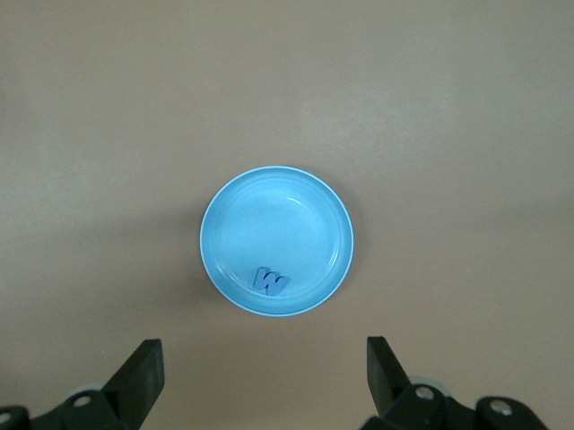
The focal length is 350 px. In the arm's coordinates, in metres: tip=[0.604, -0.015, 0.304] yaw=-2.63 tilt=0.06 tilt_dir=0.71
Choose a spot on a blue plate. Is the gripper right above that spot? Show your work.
Blue plate: pixel (275, 236)
Going straight down, the gripper lands at: (290, 232)
Offset right in the image: about -0.020 m
Offset up in the image: about -0.006 m
Image right, in the arm's axes = (cos(yaw), sin(yaw)) = (cos(-2.63), sin(-2.63)) = (-0.872, -0.490)
Image up, in the arm's axes = (-sin(yaw), cos(yaw)) = (0.490, -0.872)
Move = offset right * image right + offset up * image up = -0.020 * (-0.872, -0.490) + (-0.006) * (0.490, -0.872) = (0.015, 0.015) m
Target = tip + move = (0.604, -0.015) + (0.015, 0.015) = (0.619, 0.000) m
Length of the move = sqrt(0.015^2 + 0.015^2) = 0.021 m
Lined up (within 0.02 m)? 0.021 >= 0.02, so no
